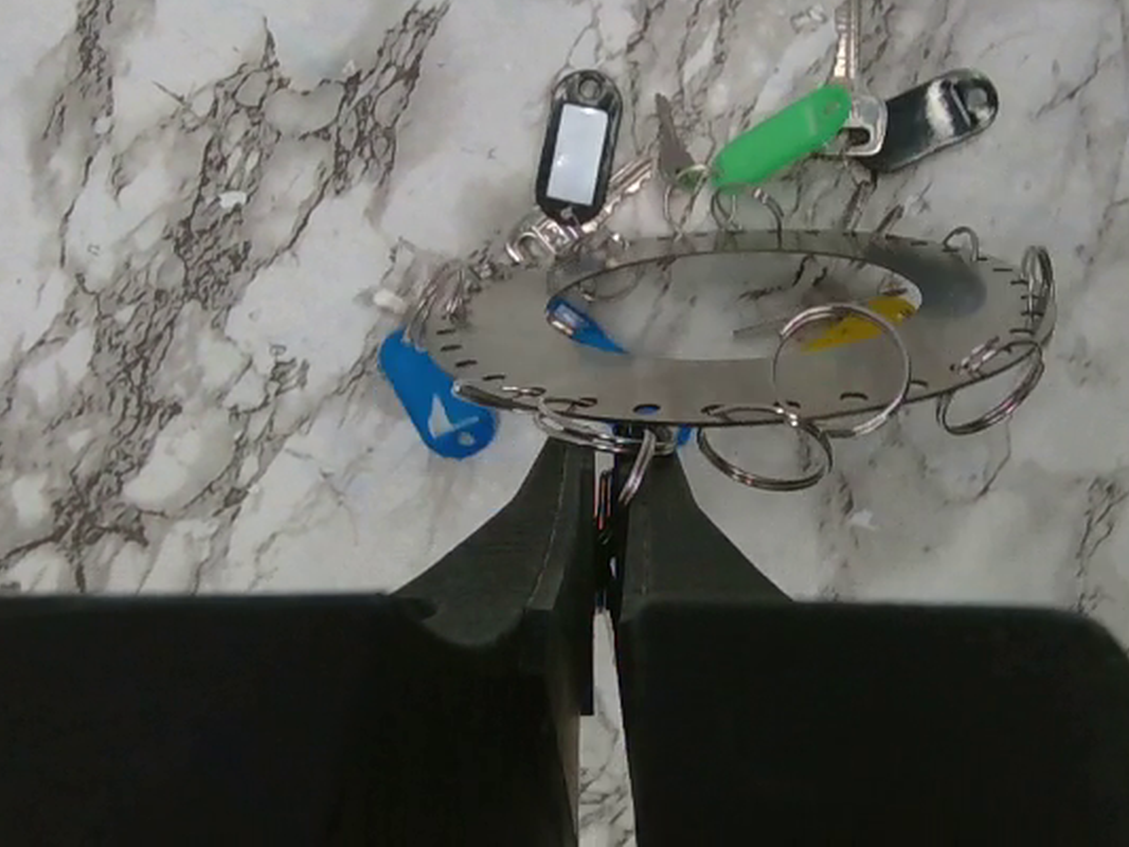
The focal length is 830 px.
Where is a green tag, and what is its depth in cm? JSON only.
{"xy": [780, 147], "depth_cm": 24.7}
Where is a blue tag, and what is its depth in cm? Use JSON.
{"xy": [433, 399], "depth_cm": 24.8}
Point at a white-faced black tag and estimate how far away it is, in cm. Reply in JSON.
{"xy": [579, 149], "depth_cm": 26.3}
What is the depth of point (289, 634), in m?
0.033
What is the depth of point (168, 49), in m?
0.262
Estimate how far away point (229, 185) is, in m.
0.261
